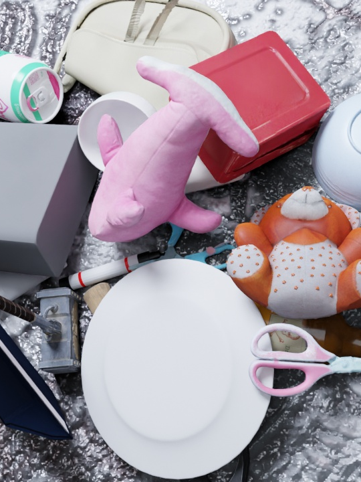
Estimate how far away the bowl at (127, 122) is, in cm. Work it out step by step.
Endpoints: (142, 97), (88, 160)
True size ≈ 10.3 cm
Size in pixels = √((142 − 88)² + (160 − 97)²) = 83 px
Focal length ≈ 610 px
Depth = focal length × true size / size in pixels = 610 × 10.3 / 83 = 75.7 cm
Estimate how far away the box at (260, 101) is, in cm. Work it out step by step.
Endpoints: (198, 155), (323, 90)
True size ≈ 16.7 cm
Size in pixels = √((323 − 198)² + (155 − 90)²) = 141 px
Depth = focal length × true size / size in pixels = 610 × 16.7 / 141 = 72.2 cm
